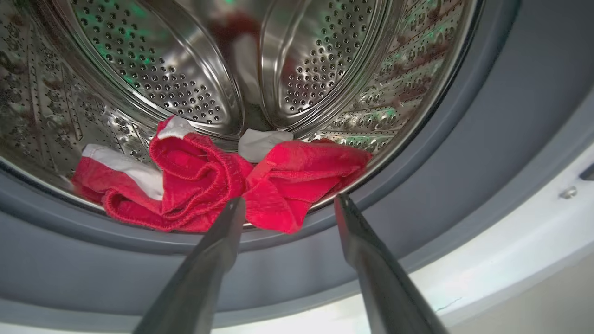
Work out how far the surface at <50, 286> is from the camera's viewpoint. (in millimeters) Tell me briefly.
Depth: 120 mm.
